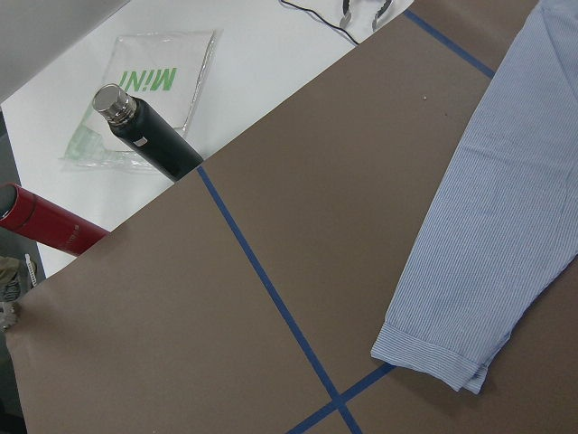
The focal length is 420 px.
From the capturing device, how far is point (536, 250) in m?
0.458

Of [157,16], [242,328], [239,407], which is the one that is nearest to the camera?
[239,407]

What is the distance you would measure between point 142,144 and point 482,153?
1.581 feet

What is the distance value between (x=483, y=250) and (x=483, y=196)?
6.7cm

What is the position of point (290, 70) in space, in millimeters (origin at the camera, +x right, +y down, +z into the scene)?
(2, -289, 814)

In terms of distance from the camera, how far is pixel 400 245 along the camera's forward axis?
51.2 centimetres

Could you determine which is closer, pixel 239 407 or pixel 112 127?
pixel 239 407

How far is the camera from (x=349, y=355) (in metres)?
0.482

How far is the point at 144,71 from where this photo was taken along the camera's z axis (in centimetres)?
94.1

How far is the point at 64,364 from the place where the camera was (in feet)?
1.979

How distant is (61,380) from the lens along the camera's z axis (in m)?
0.595

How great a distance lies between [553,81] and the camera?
1.719 feet

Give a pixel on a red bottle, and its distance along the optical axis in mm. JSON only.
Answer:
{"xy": [45, 227], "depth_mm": 638}

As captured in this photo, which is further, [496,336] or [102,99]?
[102,99]

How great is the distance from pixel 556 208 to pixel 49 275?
0.811 metres

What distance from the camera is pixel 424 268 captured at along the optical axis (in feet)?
1.610

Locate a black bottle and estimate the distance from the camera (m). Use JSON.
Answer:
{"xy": [149, 139], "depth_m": 0.645}

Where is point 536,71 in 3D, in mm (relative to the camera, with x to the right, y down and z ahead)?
(316, -189, 536)

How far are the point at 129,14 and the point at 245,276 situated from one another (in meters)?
0.839
